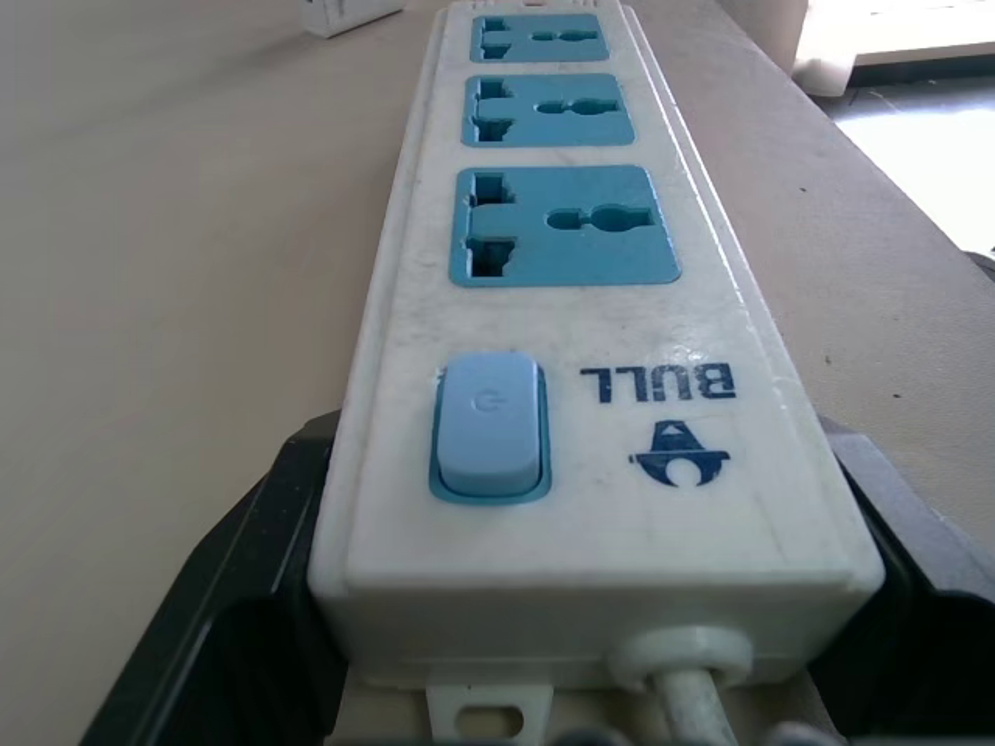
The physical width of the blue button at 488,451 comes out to 1.1 cm.
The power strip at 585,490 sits 6.3 cm from the camera.
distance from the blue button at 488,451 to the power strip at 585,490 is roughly 1.1 cm
